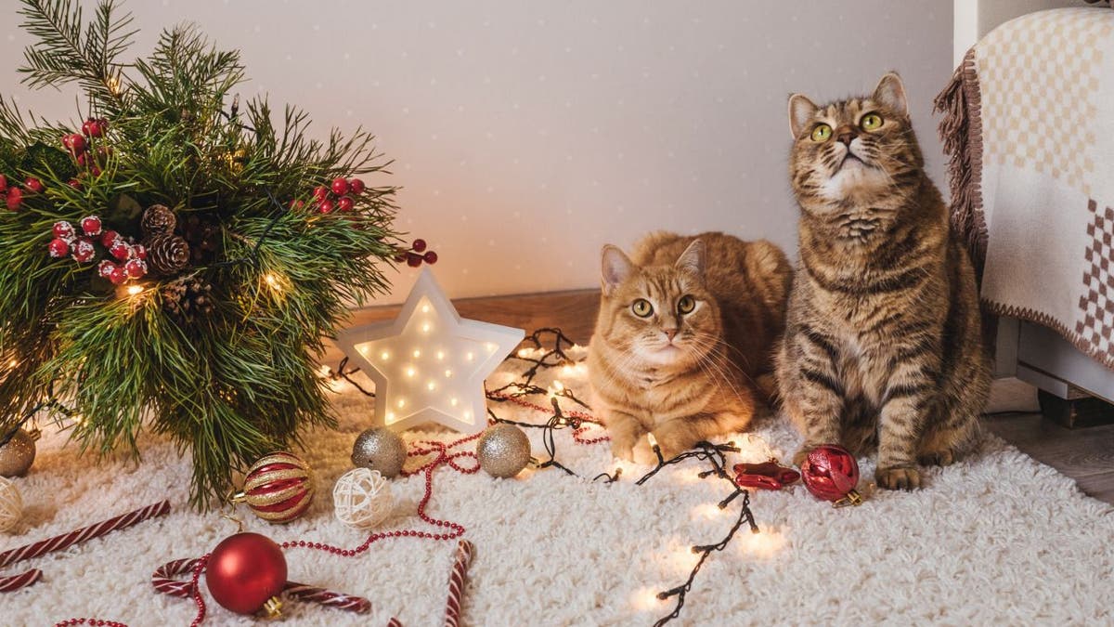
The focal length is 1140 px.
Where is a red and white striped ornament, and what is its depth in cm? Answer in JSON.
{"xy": [278, 488], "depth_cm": 119.4}
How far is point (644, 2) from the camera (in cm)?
173.0
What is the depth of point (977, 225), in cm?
137.2
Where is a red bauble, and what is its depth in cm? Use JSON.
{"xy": [246, 572], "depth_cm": 105.4}
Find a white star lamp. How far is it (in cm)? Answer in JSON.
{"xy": [430, 361], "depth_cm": 146.8}
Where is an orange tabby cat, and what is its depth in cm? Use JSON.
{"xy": [684, 339], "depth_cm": 137.1}
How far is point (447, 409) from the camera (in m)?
1.465
